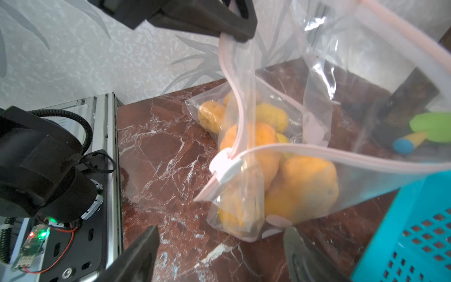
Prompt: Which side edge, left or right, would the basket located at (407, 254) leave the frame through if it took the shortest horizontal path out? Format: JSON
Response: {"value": "right"}

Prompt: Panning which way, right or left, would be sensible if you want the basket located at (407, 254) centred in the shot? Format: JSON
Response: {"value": "right"}

